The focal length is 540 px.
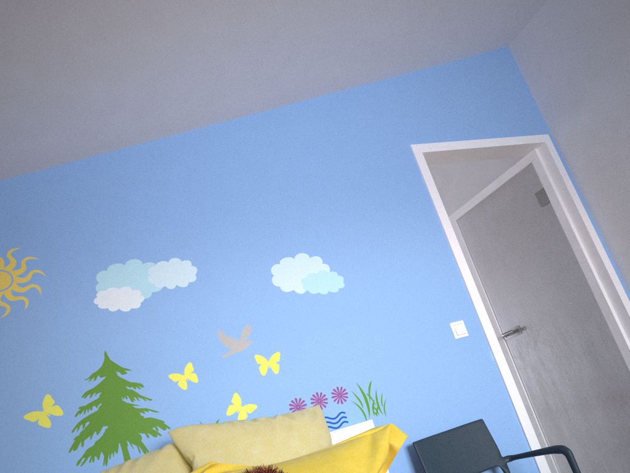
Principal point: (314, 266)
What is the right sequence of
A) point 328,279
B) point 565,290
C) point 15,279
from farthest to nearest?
point 565,290 → point 328,279 → point 15,279

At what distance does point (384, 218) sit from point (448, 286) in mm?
465

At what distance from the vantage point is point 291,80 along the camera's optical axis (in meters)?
2.64

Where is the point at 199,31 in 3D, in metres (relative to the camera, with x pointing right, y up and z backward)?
(-0.43, 0.87, -2.00)

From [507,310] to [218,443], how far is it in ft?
8.61

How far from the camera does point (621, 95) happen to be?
9.76 ft

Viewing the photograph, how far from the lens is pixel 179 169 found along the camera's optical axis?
2.48 m

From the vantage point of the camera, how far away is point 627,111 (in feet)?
9.69

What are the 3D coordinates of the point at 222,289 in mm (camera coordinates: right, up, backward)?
(-396, -97, -2328)

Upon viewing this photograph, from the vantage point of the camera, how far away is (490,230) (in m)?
3.85

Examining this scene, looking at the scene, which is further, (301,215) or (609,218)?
(609,218)

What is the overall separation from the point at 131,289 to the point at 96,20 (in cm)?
99

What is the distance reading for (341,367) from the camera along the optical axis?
7.76 ft

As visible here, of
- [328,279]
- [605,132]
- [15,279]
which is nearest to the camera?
[15,279]

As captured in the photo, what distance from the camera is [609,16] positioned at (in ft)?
9.73

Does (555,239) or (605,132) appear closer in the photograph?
(605,132)

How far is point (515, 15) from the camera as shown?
3.25 metres

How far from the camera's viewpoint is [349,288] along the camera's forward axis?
2532 millimetres

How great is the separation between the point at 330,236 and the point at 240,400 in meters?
0.88

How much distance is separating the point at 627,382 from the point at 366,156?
195 cm

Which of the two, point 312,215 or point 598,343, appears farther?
point 598,343

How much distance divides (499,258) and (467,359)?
142 cm

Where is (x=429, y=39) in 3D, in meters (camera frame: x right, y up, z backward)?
(0.63, 1.24, -2.97)
